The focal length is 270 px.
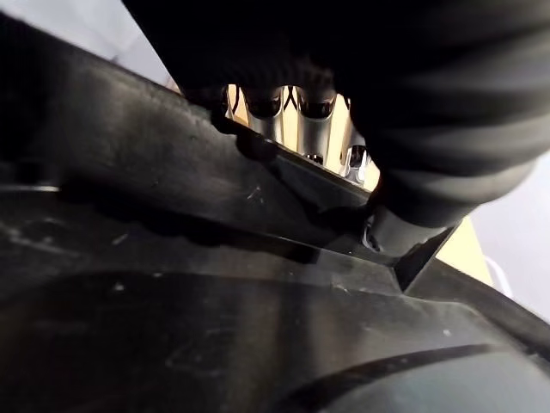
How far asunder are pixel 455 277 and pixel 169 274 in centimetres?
16.0

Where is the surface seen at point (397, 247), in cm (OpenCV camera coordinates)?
(4.4, 1.0, 10.1)

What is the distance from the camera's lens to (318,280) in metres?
0.132

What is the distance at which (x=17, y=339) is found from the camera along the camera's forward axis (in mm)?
71

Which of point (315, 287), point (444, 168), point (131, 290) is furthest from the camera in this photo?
point (315, 287)

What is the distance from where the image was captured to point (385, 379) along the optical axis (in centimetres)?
10.9

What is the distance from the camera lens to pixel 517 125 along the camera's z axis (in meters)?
0.049

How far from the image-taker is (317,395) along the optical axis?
95mm

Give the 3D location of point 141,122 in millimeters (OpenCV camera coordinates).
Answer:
(-50, -36, 97)

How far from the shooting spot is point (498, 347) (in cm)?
15.7

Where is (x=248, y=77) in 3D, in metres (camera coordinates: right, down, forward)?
(-0.009, -0.041, 0.077)

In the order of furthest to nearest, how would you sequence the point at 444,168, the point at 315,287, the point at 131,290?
the point at 315,287 > the point at 131,290 > the point at 444,168

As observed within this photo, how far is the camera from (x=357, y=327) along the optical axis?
0.123 meters

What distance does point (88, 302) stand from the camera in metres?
0.084

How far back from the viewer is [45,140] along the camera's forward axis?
93 millimetres

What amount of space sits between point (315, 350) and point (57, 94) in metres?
0.128

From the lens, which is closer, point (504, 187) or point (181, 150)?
point (504, 187)

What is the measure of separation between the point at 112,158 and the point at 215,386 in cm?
8.8

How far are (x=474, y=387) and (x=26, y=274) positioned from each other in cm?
18.2

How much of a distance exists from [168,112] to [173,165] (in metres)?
0.020

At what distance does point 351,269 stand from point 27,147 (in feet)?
0.481

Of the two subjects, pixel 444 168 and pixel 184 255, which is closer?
pixel 444 168

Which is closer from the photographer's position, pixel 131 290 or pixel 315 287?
pixel 131 290
